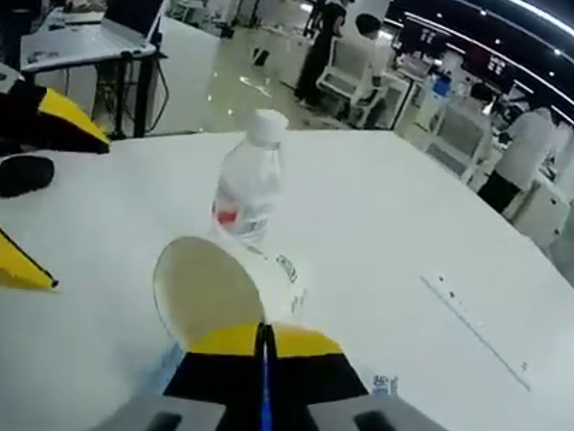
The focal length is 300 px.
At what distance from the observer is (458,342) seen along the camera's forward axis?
345 mm

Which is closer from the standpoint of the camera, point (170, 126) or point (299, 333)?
point (299, 333)

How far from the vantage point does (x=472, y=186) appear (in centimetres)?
228.7

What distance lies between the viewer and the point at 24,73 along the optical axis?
0.967 feet

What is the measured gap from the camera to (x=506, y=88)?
7.131 ft

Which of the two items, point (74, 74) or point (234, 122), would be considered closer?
point (74, 74)

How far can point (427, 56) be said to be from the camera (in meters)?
2.90

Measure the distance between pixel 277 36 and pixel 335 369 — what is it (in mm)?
5298

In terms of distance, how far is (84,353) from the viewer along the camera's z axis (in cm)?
19.5

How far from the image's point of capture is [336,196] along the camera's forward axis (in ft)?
1.76

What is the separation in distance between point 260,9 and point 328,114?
3247 millimetres

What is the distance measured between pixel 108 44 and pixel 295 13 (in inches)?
220.56

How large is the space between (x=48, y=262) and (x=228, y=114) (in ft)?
9.02

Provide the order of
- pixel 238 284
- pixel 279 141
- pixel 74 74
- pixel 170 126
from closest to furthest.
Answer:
pixel 238 284 < pixel 279 141 < pixel 74 74 < pixel 170 126

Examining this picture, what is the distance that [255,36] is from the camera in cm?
479.0

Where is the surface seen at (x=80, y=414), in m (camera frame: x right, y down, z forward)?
(-0.157, 0.162, 0.154)

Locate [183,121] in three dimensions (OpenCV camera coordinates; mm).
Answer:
(-738, -673, 1982)

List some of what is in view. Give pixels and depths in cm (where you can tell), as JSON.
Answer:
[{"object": "clear water bottle", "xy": [248, 189]}, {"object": "cup", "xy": [210, 285], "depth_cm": 13.9}]
